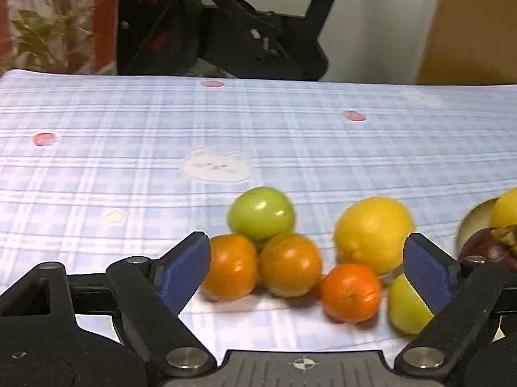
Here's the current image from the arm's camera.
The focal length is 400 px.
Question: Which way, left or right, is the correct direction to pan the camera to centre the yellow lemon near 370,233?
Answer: right

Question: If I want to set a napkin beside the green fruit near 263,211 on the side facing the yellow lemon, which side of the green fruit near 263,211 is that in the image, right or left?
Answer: right

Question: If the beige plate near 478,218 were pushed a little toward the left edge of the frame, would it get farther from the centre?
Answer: no

